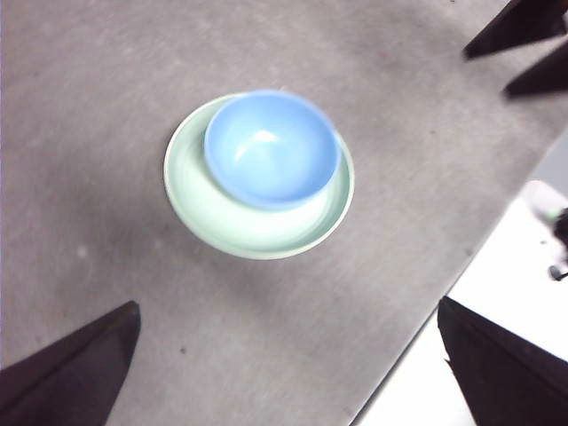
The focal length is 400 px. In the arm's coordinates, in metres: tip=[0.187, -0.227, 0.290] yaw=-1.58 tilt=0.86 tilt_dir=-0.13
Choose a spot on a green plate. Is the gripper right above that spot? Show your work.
Green plate: pixel (223, 223)
Where the gripper would land: (254, 389)
Offset right in the image ~ -0.038 m
Offset up in the image ~ 0.155 m
Image right, in the arm's axes = (cos(yaw), sin(yaw)) = (cos(-1.58), sin(-1.58)) = (-0.009, -1.000)
Image up, in the arm's axes = (-sin(yaw), cos(yaw)) = (1.000, -0.009)
Move = offset right * image right + offset up * image up = -0.038 * (-0.009, -1.000) + 0.155 * (1.000, -0.009) = (0.155, 0.037) m
New position = tip + move = (0.187, -0.227) + (0.155, 0.037) = (0.342, -0.190) m
Distance to move = sqrt(0.155**2 + 0.037**2) = 0.159 m
Lined up (within 0.02 m)? 0.159 >= 0.02, so no
